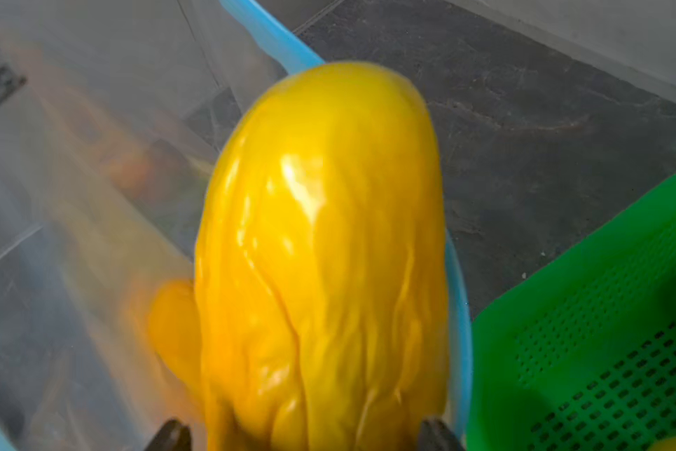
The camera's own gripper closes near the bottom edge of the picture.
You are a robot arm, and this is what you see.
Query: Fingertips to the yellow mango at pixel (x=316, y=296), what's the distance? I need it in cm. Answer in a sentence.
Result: The Euclidean distance from the gripper fingertips to the yellow mango at pixel (x=316, y=296) is 3.4 centimeters.
